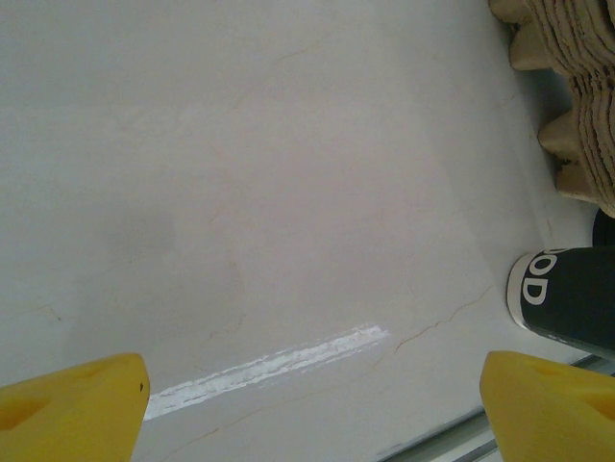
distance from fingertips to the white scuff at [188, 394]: 12.6 cm
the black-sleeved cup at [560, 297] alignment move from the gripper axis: 15.9 cm right, then 7.1 cm down
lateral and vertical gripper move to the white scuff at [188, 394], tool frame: 6.3 cm left, then 8.6 cm down
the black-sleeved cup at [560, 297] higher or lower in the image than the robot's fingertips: higher
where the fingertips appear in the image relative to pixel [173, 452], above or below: above
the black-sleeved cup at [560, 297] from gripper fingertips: 21.7 cm
